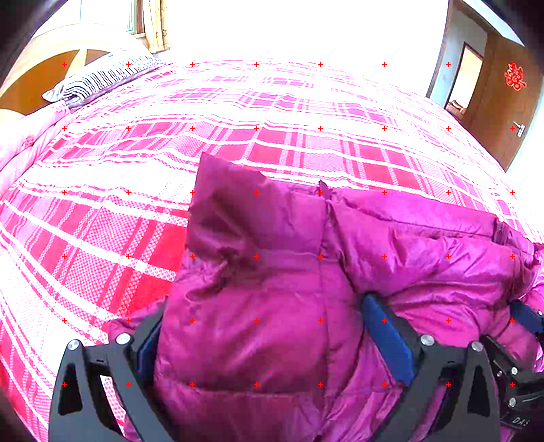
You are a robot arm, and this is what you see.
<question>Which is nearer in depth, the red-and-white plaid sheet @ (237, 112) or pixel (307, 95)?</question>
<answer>the red-and-white plaid sheet @ (237, 112)</answer>
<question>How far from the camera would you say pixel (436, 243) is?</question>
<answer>3.9 in</answer>
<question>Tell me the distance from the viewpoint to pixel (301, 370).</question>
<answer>2.9 in</answer>
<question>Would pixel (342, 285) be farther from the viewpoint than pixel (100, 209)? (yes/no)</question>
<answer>no</answer>
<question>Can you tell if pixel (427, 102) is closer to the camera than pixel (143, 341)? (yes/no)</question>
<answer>no</answer>
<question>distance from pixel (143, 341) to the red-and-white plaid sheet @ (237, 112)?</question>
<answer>11.7 in</answer>
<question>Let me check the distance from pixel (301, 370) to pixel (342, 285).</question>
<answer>1.8 in</answer>
